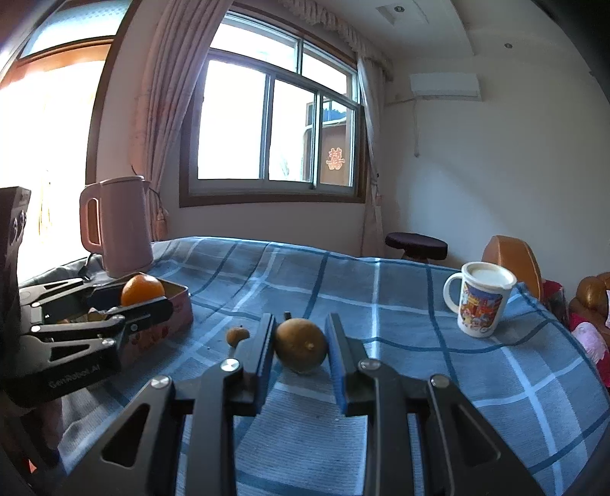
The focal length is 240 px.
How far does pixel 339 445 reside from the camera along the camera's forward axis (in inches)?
5.43

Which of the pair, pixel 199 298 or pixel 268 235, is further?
pixel 268 235

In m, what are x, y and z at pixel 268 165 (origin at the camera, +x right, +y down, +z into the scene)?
(-0.206, -0.679, 1.541)

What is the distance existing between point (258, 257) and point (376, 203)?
2147mm

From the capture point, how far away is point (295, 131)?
168.8cm

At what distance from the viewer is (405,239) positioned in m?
1.98

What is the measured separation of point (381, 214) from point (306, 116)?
1.28 m

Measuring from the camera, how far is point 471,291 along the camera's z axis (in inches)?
10.35

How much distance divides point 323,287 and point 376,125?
2.28m

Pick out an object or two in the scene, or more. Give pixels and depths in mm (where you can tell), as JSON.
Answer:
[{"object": "tin", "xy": [179, 305], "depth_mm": 280}, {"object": "brown round fruit", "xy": [301, 345], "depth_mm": 99}, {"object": "small brown fruit", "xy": [237, 335]}, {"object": "orange", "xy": [142, 290], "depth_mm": 141}]

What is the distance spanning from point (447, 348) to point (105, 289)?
383mm

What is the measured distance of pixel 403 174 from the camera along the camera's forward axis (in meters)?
2.26

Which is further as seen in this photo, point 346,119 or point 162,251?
point 346,119

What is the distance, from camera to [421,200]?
218.6 cm

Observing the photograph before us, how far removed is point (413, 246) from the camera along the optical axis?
185.3cm

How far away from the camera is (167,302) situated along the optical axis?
0.15m

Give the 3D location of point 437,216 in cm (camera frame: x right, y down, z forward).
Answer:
(145.3, -47.0, 208.6)

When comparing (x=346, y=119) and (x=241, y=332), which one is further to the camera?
(x=346, y=119)
